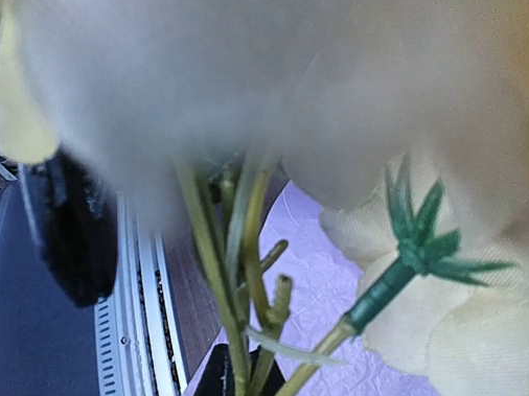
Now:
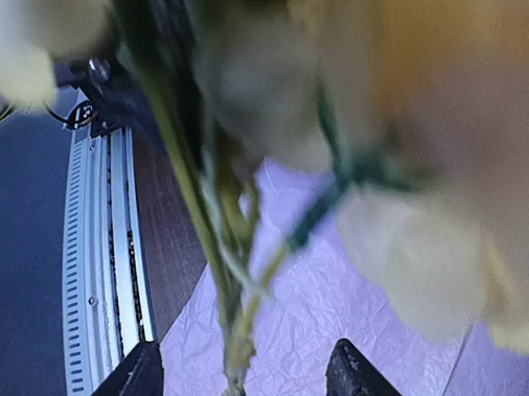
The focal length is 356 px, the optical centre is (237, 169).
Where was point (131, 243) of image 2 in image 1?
[159, 283]
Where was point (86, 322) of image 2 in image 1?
[119, 361]
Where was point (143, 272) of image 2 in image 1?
[173, 310]
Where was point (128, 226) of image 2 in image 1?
[155, 265]
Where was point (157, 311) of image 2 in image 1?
[187, 347]
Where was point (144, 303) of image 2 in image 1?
[175, 340]
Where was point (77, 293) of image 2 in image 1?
[110, 333]
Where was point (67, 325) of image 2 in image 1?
[101, 364]
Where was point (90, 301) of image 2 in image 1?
[122, 341]
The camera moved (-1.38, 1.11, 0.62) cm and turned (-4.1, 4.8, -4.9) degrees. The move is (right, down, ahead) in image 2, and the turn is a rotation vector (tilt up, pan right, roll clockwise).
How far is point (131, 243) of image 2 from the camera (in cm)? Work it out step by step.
In image 1: (159, 283)
Lens distortion: too large to triangulate
Estimated depth ≈ 42.4 cm
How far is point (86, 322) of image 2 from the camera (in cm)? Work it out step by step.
In image 1: (119, 361)
Lens distortion: too large to triangulate
Estimated depth ≈ 37.1 cm
